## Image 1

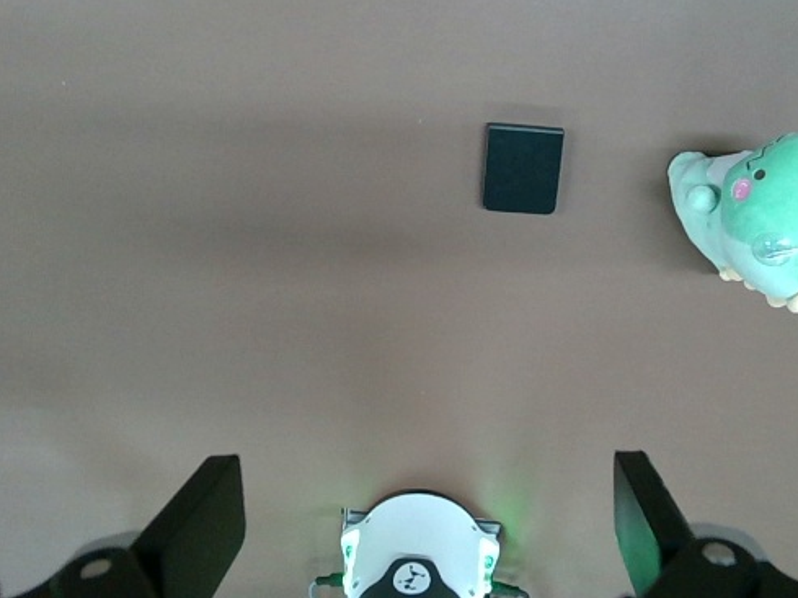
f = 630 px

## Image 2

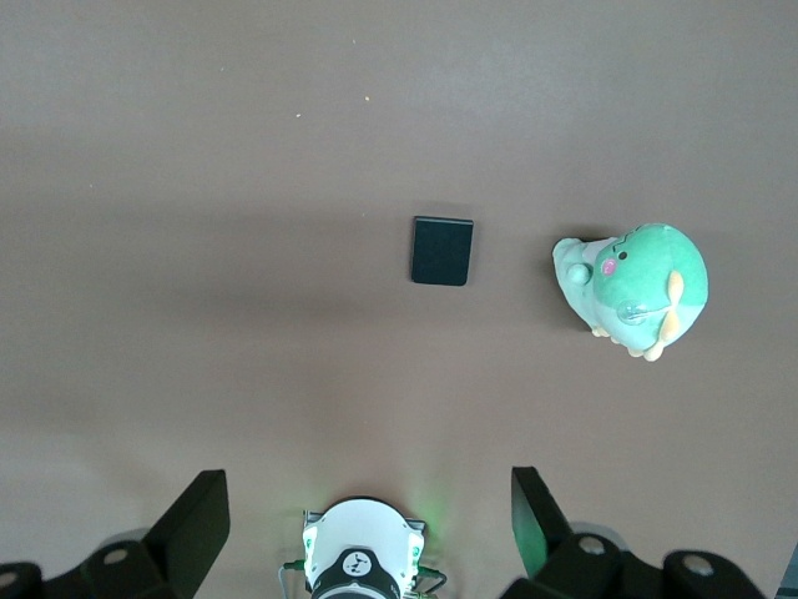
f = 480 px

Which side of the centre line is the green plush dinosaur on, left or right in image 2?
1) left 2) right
2) right
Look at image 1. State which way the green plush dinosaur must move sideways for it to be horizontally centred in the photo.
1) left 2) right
1) left
